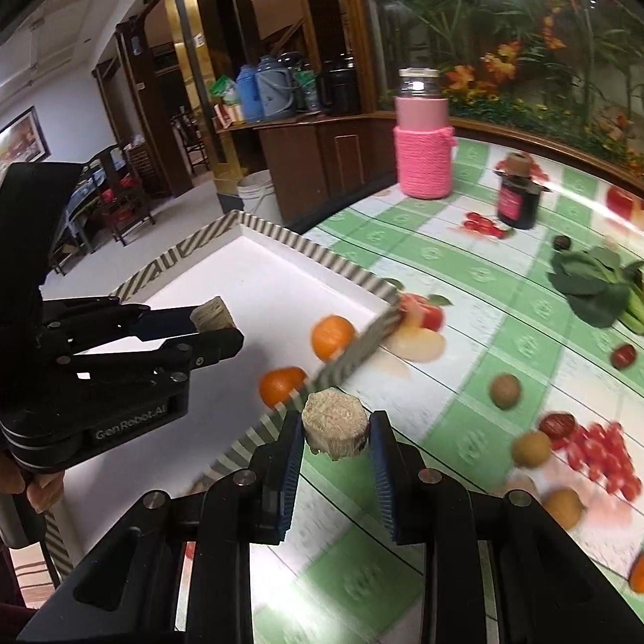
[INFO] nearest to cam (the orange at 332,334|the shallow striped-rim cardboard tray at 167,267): orange
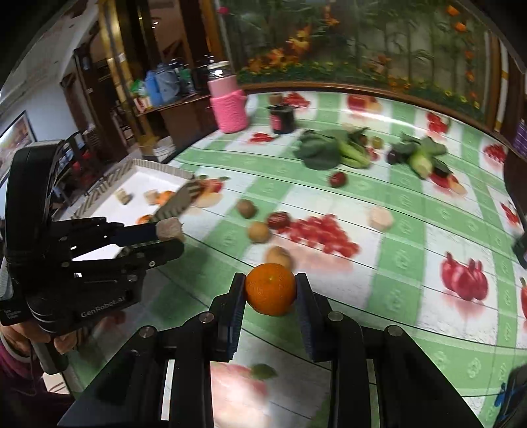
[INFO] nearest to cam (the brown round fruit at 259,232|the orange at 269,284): orange
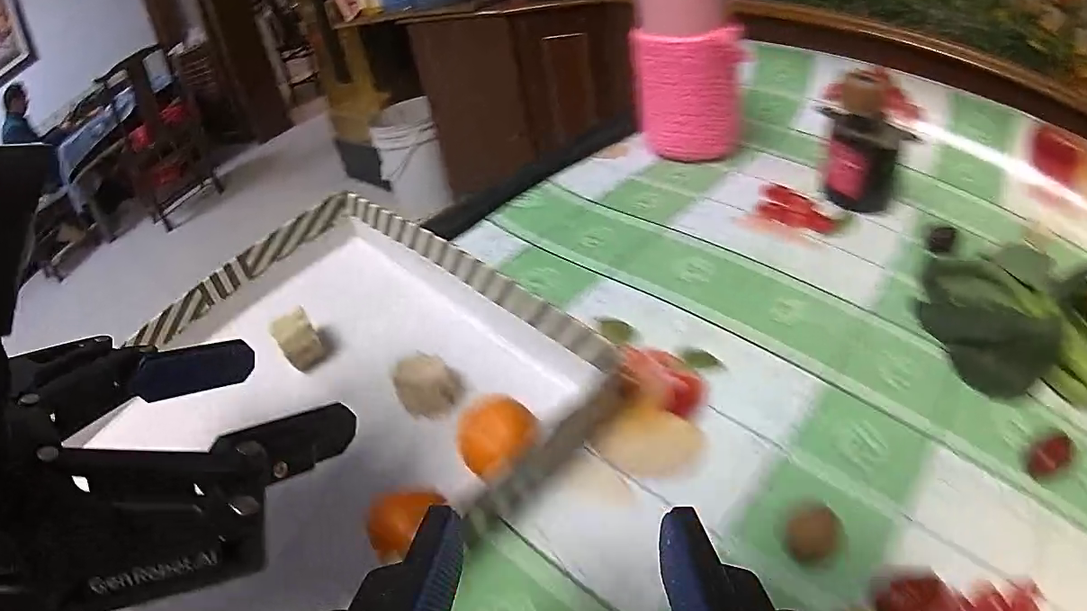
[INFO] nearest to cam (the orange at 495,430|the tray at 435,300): orange
